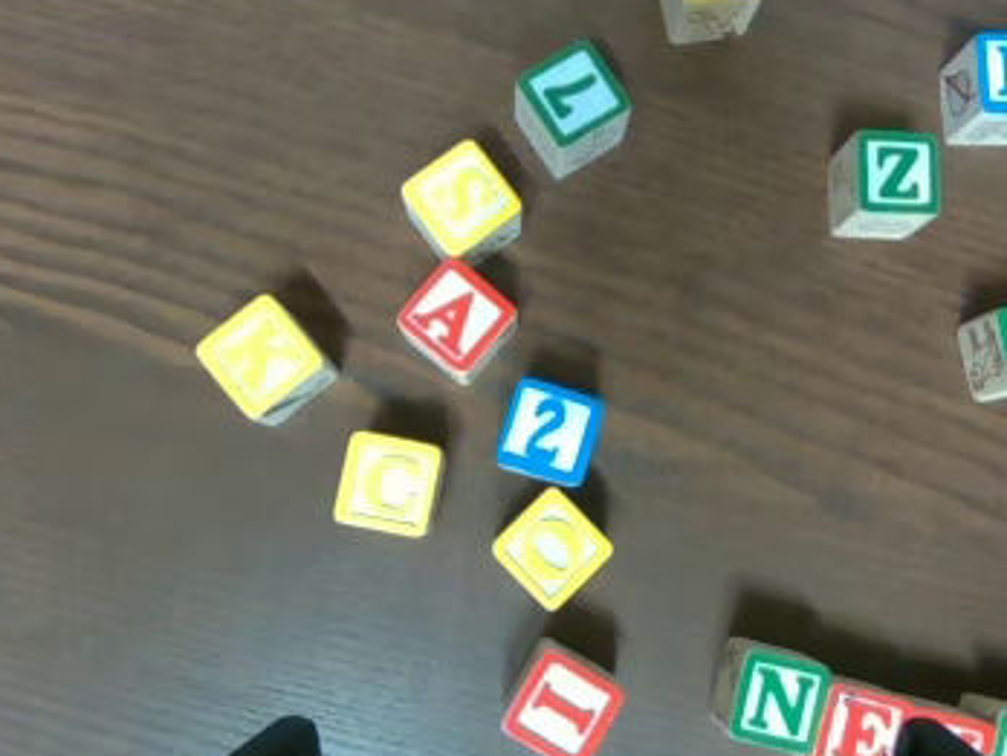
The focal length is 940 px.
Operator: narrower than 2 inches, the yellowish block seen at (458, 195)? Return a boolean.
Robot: True
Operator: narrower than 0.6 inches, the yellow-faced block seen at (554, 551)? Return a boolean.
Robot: False
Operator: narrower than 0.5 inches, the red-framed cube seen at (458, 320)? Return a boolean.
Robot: False
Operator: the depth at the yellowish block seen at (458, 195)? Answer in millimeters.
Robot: Approximately 312 millimeters.
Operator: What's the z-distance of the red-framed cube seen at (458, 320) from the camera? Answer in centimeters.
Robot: Approximately 30.9 centimeters.
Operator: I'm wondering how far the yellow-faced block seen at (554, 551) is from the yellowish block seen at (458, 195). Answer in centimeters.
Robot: Approximately 12.2 centimeters.
